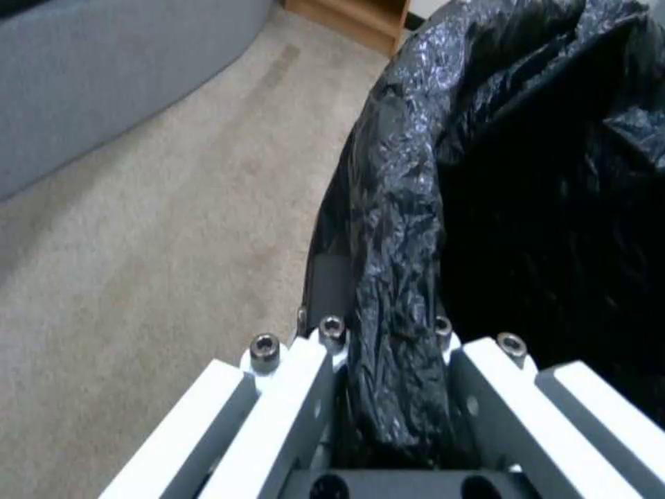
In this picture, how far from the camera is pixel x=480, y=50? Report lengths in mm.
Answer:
~145 millimeters
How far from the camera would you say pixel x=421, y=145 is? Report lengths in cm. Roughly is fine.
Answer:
~11 centimeters
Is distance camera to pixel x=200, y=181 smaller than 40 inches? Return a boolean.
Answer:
true
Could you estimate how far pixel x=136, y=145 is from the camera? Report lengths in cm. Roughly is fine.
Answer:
~60 centimeters
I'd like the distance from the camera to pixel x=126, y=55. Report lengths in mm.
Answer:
~555 millimeters
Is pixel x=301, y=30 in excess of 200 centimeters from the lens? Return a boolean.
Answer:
false
